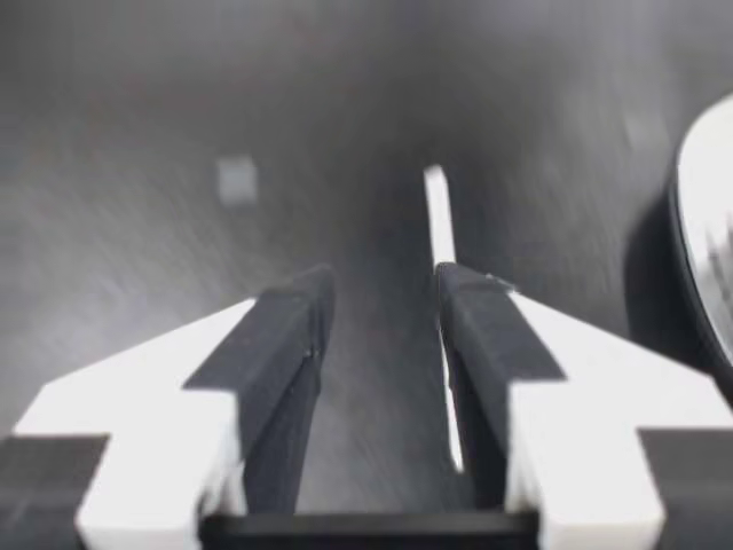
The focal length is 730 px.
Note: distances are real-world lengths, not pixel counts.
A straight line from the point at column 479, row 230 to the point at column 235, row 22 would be 7.8 inches long.
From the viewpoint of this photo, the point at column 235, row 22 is 16.9 inches away.
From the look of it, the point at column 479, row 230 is 13.9 inches from the camera.
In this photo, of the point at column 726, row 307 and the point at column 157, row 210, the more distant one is the point at column 157, row 210.
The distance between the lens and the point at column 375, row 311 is 13.4 inches.
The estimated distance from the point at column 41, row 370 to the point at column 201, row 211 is 4.3 inches.
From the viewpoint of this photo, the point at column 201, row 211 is 14.9 inches away.
